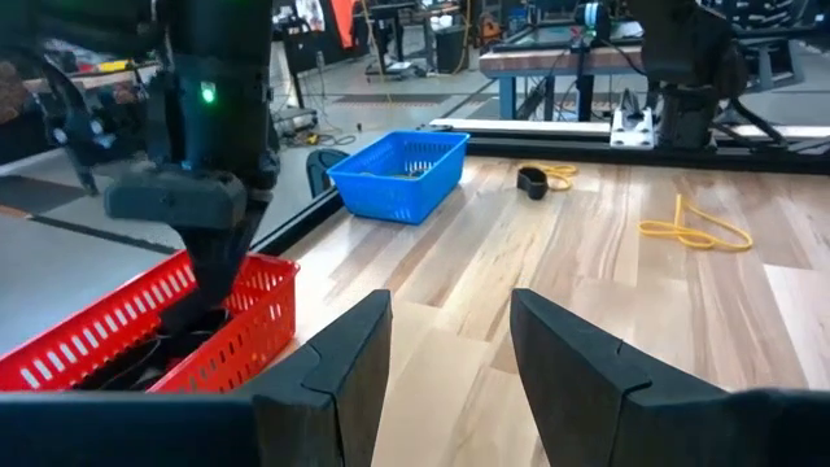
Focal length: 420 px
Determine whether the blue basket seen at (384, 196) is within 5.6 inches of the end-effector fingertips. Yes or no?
No.
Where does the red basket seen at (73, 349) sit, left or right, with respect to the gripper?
I'd say left.
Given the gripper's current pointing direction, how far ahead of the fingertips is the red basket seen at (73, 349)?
Around 5.0 inches to go.
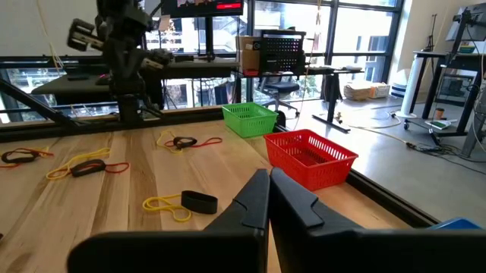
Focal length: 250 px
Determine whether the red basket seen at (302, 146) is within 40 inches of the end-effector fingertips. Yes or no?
Yes.
